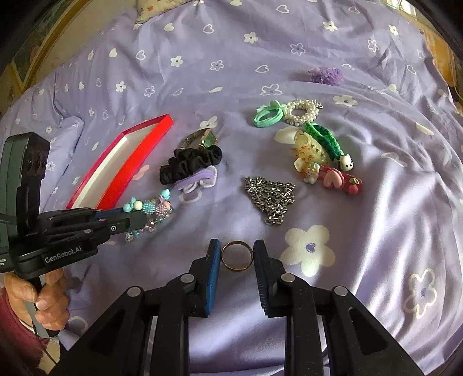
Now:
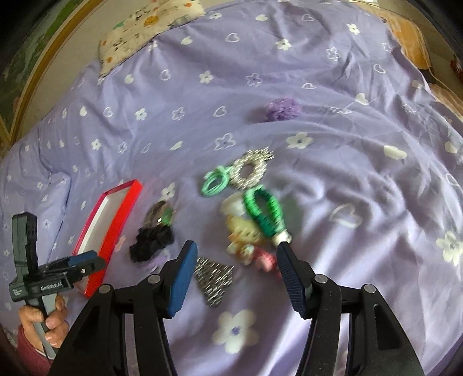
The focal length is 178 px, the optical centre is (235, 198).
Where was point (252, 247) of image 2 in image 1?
[318, 166]
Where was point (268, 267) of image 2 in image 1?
[339, 182]
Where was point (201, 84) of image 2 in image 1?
[245, 43]
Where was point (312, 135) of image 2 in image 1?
[356, 99]
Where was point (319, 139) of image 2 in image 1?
[363, 103]
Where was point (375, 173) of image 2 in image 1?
[410, 138]
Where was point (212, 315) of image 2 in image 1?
[276, 234]
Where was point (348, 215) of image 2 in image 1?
[395, 159]
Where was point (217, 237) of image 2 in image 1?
[273, 159]
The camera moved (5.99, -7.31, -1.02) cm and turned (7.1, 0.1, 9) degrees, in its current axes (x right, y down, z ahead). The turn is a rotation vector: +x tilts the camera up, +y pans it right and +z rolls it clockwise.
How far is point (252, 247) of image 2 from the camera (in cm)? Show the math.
Match in image 1: (318, 166)
Lens distortion: too large to triangulate
Depth ≈ 17.1 cm
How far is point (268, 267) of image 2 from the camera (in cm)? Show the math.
Match in image 1: (339, 182)
Lens distortion: too large to triangulate
Depth ≈ 14.8 cm
